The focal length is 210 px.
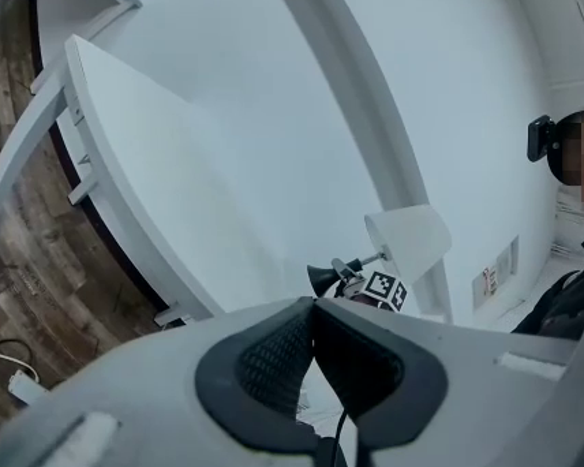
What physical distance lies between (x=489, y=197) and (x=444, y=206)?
39.4cm

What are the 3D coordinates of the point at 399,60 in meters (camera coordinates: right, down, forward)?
(0.412, -0.660, 0.566)

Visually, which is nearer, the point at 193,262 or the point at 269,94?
the point at 193,262

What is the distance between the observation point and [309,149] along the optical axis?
80.4 cm

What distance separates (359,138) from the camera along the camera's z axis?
0.808 m

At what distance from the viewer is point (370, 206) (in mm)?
925

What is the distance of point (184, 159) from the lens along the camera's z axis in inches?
18.07

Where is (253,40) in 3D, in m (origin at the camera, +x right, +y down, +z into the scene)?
(-0.176, -0.766, 0.613)

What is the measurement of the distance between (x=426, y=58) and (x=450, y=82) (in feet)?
0.565

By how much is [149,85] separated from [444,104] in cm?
108.2

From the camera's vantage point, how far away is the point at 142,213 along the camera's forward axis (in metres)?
0.264

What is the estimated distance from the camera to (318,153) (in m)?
0.814

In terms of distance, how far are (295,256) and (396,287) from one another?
604 mm

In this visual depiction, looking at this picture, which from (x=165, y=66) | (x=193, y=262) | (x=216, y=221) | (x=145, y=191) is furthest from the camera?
(x=165, y=66)

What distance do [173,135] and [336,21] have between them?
803mm

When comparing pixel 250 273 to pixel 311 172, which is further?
pixel 311 172

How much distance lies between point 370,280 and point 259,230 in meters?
0.574

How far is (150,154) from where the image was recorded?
319 mm

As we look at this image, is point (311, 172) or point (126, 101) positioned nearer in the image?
point (126, 101)

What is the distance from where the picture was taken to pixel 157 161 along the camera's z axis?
0.335 meters

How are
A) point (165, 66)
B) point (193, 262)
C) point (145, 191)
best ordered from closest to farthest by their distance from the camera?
point (145, 191), point (193, 262), point (165, 66)

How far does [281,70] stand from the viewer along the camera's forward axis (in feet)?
2.212

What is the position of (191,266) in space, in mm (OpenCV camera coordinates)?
(-157, 55, 314)
